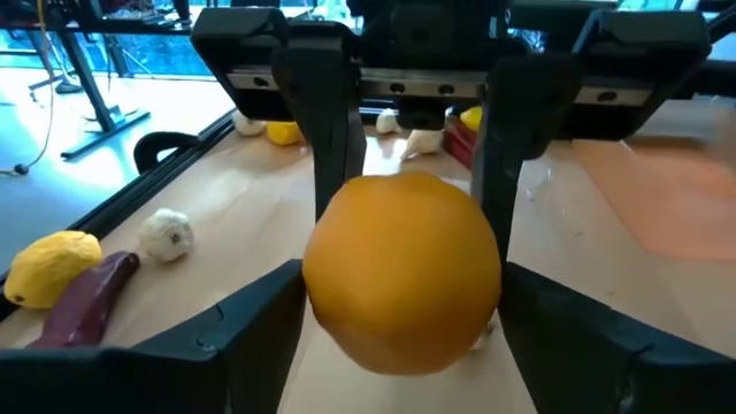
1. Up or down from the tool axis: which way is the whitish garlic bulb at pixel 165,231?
Down
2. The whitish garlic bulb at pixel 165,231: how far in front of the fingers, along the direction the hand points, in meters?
0.200 m
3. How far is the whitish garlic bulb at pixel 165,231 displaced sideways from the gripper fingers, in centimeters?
Left 19.1 cm
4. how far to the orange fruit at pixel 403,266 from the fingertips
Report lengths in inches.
0.9 in
